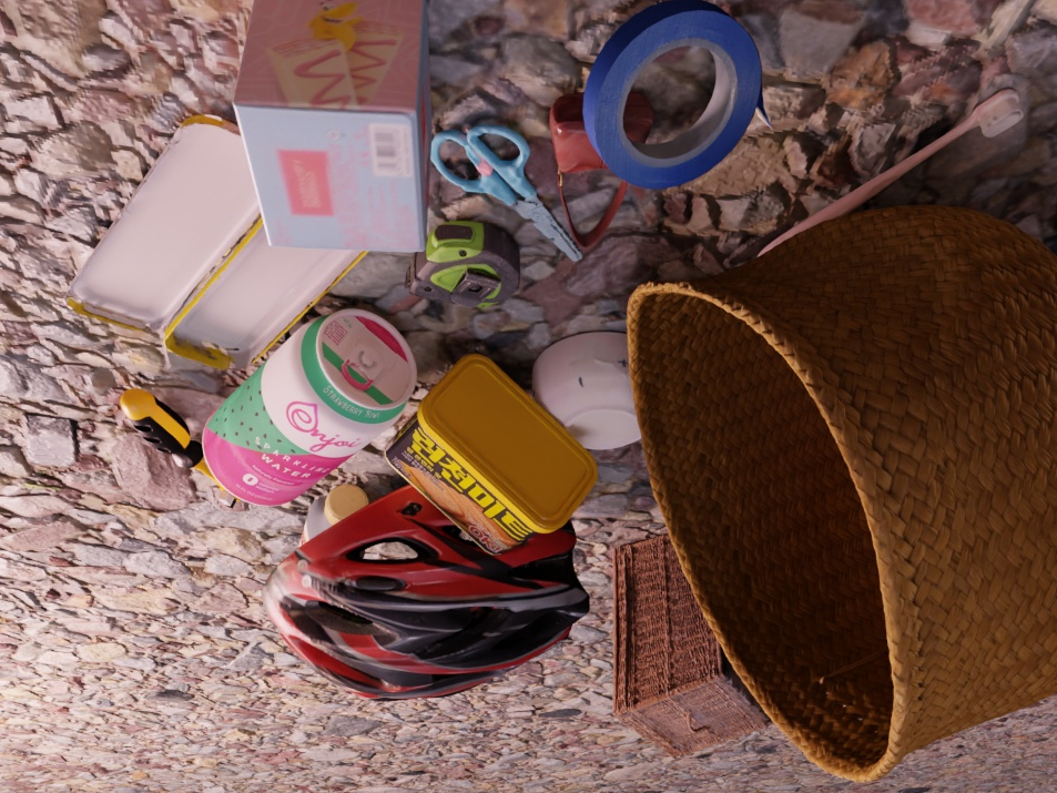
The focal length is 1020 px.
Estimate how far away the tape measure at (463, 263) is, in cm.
63.2
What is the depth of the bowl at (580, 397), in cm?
75.4
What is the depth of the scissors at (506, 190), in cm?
60.3
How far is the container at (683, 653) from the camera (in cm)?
99.5
